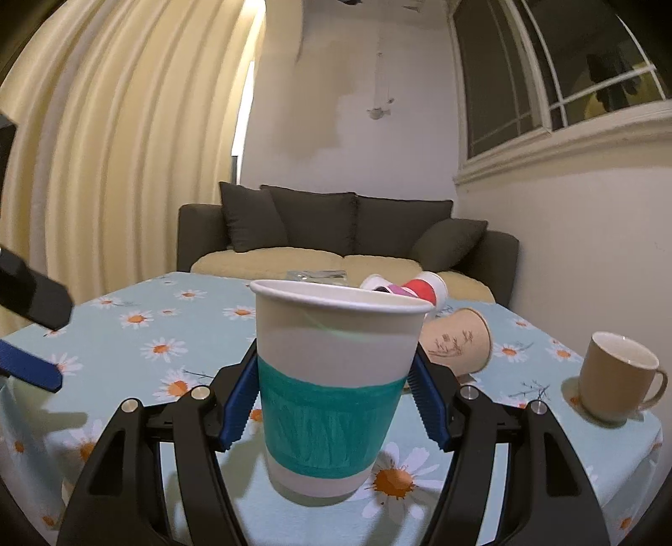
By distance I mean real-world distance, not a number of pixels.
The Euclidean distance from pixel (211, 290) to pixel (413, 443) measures 0.429 meters.
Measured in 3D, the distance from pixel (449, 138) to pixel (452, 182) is 0.300 meters.
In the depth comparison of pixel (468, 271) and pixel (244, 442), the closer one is pixel (244, 442).
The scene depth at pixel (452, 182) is 1.427 meters.
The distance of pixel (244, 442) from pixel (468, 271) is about 1.098 meters.
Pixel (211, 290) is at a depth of 0.451 meters.
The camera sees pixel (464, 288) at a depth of 0.848 meters.
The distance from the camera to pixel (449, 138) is 1.362 meters.
